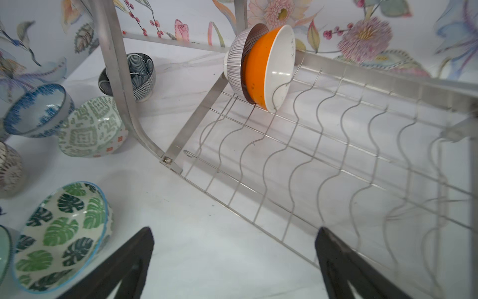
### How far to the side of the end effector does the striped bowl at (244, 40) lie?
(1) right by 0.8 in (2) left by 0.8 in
1

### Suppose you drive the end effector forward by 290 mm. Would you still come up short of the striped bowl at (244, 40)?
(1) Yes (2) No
2

